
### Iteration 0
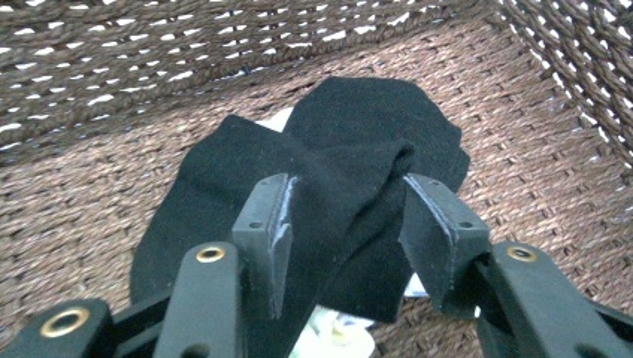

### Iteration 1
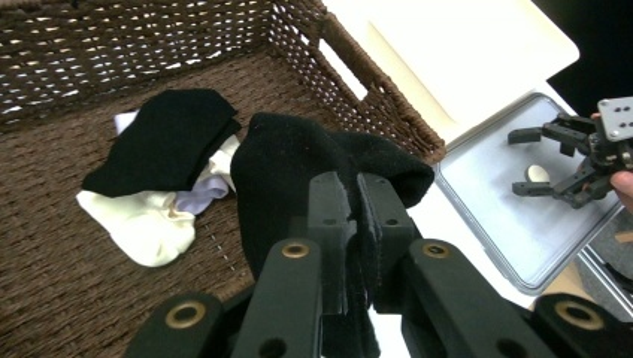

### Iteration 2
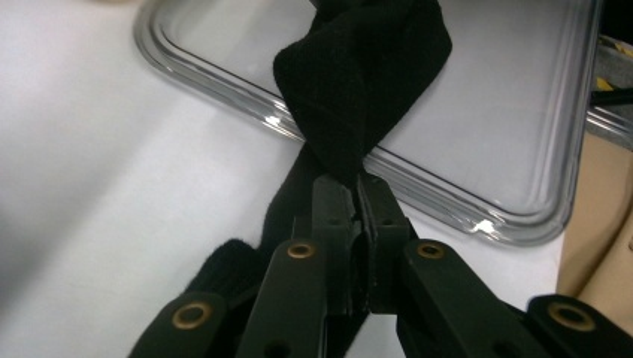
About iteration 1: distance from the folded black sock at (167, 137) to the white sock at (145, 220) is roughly 7.7 centimeters
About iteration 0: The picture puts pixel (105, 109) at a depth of 19.6 centimeters.
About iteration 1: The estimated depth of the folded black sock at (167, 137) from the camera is 28.6 centimeters.
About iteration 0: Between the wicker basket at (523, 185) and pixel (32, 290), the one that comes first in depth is pixel (32, 290).
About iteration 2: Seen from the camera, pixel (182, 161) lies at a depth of 12.2 centimeters.
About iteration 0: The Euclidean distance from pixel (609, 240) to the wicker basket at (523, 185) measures 5.6 centimeters.
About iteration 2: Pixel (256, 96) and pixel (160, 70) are 4.1 centimeters apart.
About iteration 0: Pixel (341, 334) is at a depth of 14.9 centimeters.
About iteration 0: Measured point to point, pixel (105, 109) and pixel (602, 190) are 31.0 centimeters apart.
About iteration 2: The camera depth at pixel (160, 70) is 13.4 centimeters.
